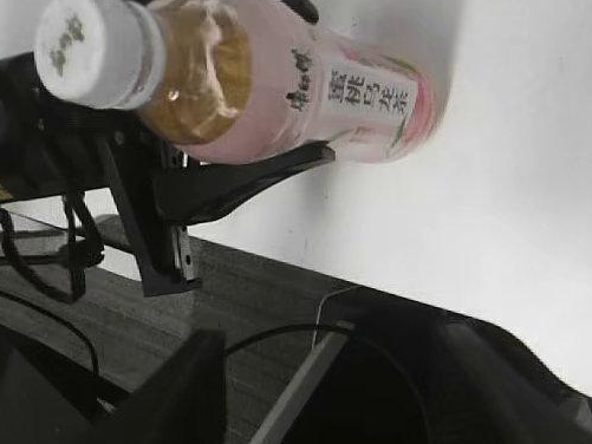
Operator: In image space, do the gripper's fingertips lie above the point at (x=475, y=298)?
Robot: nope
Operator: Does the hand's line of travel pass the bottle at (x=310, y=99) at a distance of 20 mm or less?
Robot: nope
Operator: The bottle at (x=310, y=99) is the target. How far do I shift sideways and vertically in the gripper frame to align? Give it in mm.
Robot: 4 mm to the left / 38 mm up
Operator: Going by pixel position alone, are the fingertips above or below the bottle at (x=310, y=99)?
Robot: below
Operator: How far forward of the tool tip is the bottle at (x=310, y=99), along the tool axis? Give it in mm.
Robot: 103 mm
